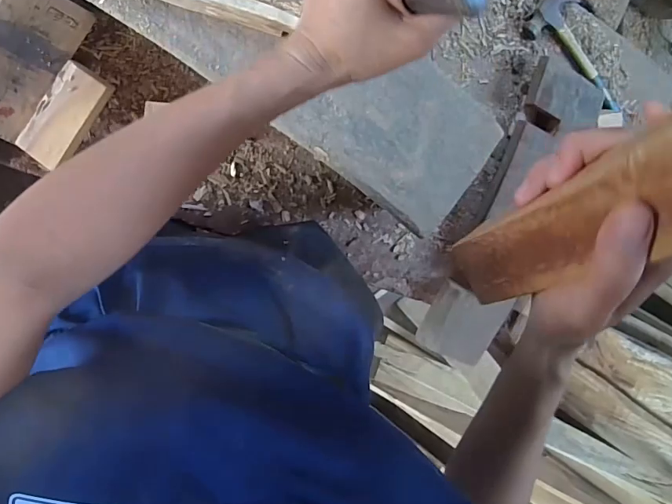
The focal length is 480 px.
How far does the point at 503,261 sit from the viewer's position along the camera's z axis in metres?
0.240

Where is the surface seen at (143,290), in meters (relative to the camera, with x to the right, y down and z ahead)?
(-0.139, 0.029, 0.332)

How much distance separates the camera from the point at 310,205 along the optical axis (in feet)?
1.999

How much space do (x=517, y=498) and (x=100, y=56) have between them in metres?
0.624

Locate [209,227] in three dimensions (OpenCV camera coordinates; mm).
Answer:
(-161, -31, 600)

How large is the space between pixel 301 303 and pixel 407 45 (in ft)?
0.684

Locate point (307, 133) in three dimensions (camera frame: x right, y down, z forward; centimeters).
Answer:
(-2.5, -11.1, 44.8)

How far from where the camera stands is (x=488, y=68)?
59.1 cm

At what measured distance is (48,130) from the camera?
486mm

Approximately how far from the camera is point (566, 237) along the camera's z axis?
0.635ft

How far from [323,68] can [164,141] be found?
96 millimetres

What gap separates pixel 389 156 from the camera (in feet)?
1.521

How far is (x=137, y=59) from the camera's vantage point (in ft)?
1.685

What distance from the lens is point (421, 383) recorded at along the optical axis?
1232 mm

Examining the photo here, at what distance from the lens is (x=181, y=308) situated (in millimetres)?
325
